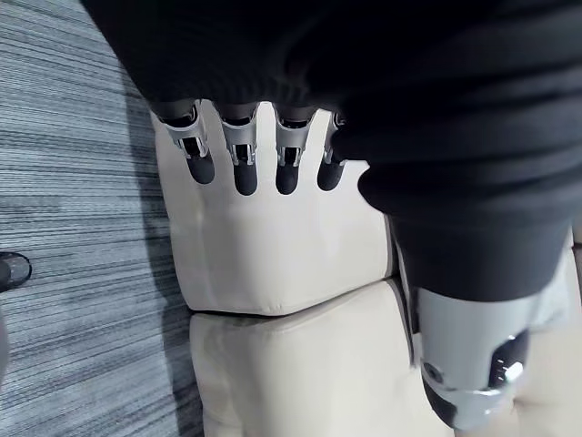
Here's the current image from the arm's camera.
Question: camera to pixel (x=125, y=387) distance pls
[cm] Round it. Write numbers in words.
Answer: fifty-four centimetres

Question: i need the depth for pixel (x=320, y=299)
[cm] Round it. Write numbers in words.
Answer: forty centimetres

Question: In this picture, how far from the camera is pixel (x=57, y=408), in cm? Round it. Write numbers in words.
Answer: forty-seven centimetres

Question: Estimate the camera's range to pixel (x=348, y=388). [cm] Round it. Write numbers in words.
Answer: forty centimetres

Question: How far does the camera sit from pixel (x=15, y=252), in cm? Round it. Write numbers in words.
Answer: forty-five centimetres

